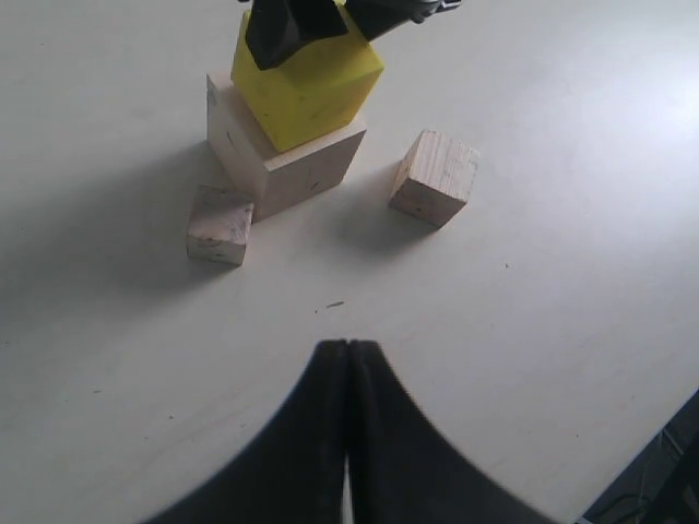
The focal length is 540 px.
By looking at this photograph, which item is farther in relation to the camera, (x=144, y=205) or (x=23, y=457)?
(x=144, y=205)

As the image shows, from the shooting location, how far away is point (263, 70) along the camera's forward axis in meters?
0.29

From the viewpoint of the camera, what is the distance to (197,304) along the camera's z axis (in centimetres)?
37.1

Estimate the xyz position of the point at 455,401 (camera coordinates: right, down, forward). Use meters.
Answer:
(0.078, 0.118, 0.388)

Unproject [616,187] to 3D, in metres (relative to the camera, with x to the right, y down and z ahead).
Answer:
(0.250, -0.047, 0.504)

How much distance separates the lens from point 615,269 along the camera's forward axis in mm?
467

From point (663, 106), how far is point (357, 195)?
1.171 ft

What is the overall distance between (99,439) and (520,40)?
50.8 centimetres

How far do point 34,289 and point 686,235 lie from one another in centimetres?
53.7

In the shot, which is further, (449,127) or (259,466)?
(449,127)

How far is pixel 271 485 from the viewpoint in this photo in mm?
65

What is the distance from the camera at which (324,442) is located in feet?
0.25

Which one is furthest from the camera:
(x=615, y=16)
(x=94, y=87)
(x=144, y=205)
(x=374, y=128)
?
(x=615, y=16)

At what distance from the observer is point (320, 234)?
0.41 m

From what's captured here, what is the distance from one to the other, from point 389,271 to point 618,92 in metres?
0.33

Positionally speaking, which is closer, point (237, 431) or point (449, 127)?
point (237, 431)

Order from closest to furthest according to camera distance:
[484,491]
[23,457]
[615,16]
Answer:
[484,491]
[23,457]
[615,16]

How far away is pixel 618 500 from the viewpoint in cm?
38.4

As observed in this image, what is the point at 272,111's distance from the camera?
0.32 meters

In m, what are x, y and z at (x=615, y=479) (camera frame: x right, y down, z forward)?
(0.194, 0.175, 0.393)

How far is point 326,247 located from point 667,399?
0.30m

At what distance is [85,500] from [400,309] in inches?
9.18

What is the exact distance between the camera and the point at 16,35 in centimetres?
41.9
